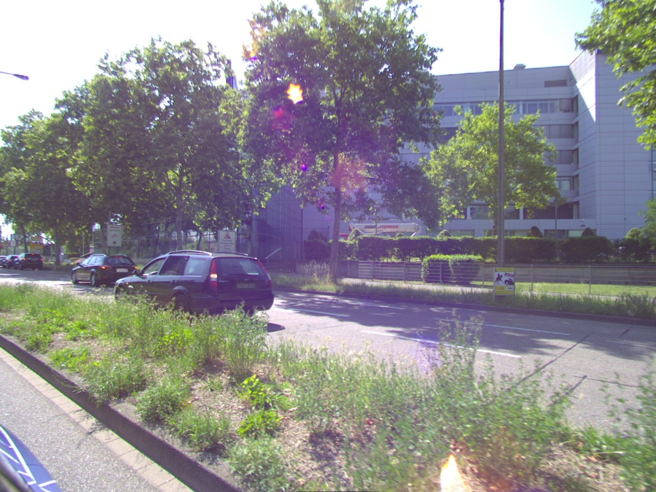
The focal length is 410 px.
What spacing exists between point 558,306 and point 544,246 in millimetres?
18717

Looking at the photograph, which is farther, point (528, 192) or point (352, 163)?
point (528, 192)

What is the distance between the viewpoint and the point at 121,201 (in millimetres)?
31063

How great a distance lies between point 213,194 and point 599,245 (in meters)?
26.4

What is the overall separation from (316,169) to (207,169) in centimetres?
769

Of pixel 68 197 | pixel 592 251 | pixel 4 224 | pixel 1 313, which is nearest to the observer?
pixel 1 313

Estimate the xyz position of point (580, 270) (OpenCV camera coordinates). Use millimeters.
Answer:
(16900, 1589, 26887)

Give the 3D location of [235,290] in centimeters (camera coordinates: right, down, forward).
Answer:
(-159, 75, 713)

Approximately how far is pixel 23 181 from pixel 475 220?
5422cm

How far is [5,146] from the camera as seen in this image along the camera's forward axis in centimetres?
4609

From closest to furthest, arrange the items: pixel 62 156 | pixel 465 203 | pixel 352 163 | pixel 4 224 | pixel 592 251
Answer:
1. pixel 352 163
2. pixel 592 251
3. pixel 465 203
4. pixel 62 156
5. pixel 4 224

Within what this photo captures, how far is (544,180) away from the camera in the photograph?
32454 mm

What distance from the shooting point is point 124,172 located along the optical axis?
2987cm

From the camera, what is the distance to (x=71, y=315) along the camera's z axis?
7.95 m

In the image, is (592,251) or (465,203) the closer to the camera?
(592,251)

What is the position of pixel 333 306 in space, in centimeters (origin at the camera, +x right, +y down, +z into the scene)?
(20, 186, 1291)

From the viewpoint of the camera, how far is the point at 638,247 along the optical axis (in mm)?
27551

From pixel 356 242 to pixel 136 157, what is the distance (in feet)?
51.3

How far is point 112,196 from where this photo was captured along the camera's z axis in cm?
2932

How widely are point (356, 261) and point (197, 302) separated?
22615 millimetres

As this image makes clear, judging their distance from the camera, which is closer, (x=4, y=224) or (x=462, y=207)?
(x=462, y=207)

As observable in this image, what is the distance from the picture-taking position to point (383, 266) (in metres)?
28.9

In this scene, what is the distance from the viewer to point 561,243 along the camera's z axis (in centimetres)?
2831
